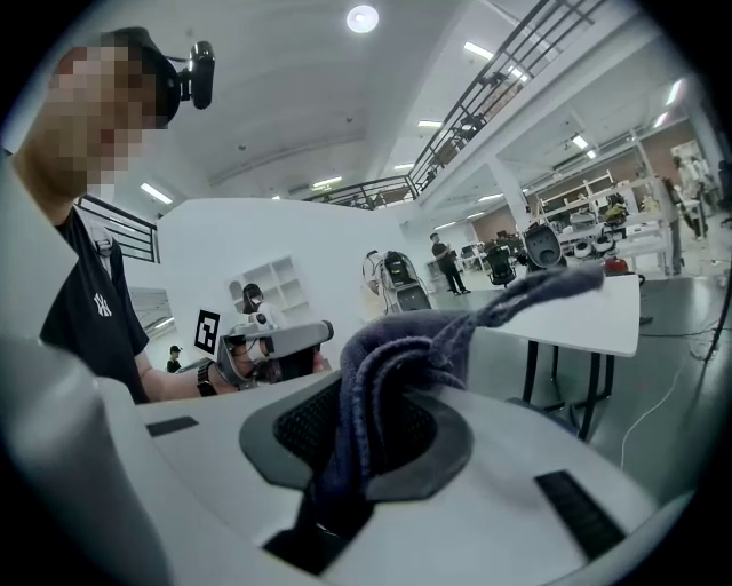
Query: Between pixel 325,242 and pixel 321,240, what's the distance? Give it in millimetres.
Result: 52 millimetres
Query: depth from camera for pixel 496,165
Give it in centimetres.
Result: 212.5 centimetres
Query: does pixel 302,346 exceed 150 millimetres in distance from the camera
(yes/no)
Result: yes
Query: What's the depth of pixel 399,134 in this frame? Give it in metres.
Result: 4.401 metres
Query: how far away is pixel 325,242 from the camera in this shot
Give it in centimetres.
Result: 240.7 centimetres
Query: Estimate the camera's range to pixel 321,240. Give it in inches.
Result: 94.3 inches
